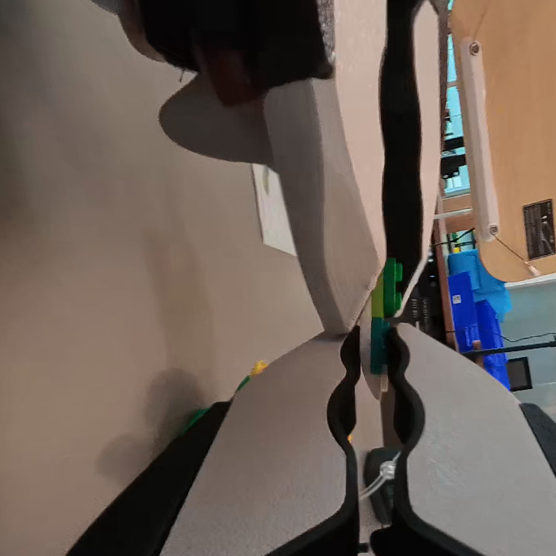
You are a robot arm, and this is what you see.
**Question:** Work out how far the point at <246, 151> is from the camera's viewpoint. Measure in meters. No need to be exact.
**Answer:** It's roughly 0.12 meters from the lens.

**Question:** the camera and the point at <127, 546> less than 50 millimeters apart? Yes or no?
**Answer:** no

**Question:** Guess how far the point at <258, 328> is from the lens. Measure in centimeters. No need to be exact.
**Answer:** I'd say 28 centimeters.

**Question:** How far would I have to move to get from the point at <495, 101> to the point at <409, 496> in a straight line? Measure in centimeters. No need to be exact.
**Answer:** Looks like 56 centimeters.

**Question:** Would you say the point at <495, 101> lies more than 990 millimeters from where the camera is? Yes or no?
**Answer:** no

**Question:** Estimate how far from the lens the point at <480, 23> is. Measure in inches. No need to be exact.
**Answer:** Around 20 inches.

